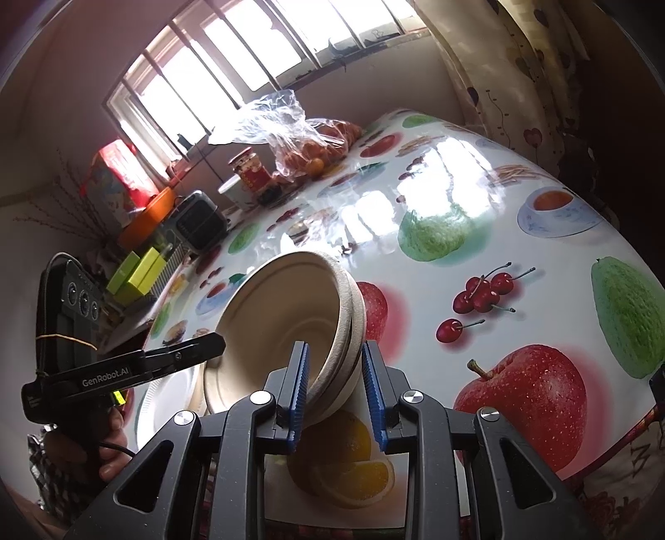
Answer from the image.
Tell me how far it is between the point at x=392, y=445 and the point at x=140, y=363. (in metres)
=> 0.14 metres.
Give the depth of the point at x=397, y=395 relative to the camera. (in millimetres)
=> 81 millimetres.
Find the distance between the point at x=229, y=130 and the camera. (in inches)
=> 20 inches.
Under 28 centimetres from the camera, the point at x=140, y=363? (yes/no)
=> Yes.
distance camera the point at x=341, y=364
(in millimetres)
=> 113 millimetres.
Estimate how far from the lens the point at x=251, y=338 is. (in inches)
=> 8 inches.
